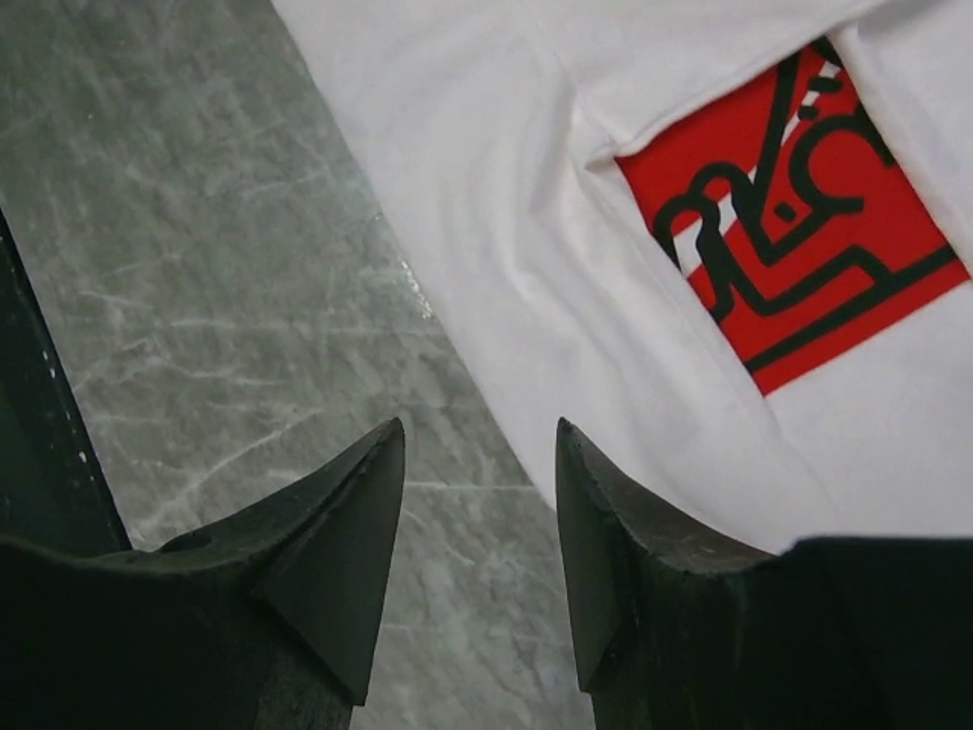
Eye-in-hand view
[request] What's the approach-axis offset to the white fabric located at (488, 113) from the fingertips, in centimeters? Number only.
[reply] 17.3
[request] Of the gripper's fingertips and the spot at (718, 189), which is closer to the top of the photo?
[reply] the spot at (718, 189)
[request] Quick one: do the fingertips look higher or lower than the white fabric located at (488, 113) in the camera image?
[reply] lower
